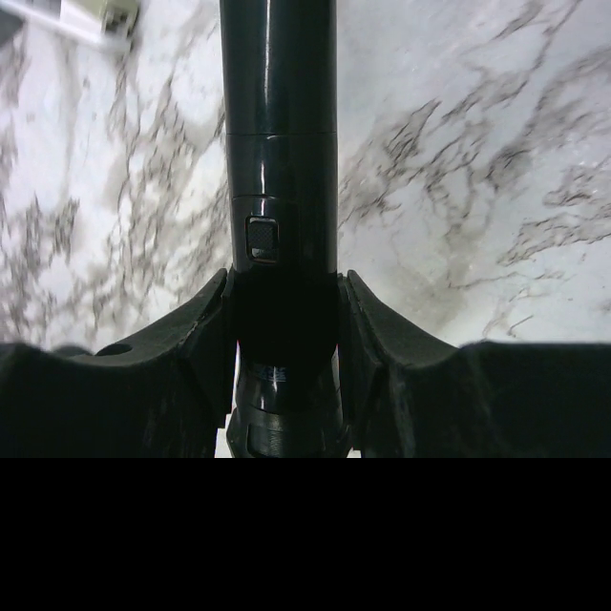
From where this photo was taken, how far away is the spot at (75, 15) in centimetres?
24.5
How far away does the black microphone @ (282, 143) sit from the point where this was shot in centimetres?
10.9
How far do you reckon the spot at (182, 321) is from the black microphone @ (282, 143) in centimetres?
5.6
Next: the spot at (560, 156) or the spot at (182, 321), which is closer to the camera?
spot at (182, 321)
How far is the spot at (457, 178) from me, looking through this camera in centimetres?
21.3
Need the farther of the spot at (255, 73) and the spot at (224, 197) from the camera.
spot at (224, 197)
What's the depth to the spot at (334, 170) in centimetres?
12.2
